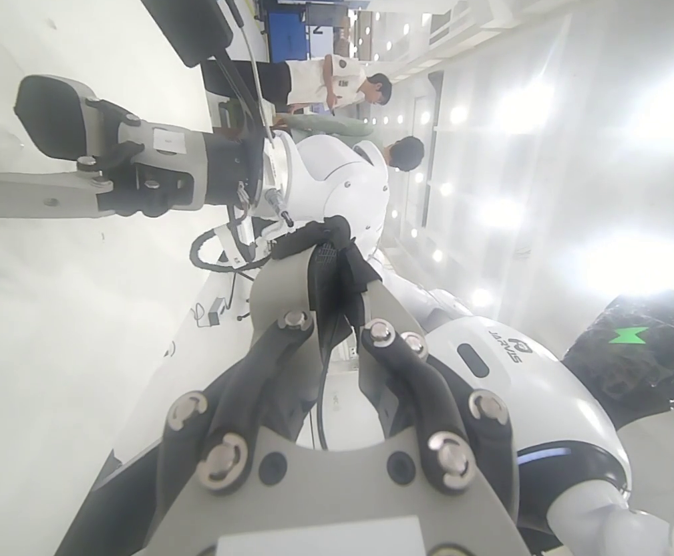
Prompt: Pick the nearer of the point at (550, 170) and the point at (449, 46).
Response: the point at (550, 170)

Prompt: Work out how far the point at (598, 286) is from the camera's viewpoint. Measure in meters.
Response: 3.49 meters

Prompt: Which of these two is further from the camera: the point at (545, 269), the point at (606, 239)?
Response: the point at (545, 269)

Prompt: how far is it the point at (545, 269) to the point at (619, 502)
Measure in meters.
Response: 4.48 meters

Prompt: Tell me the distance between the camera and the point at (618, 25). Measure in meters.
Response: 2.91 meters

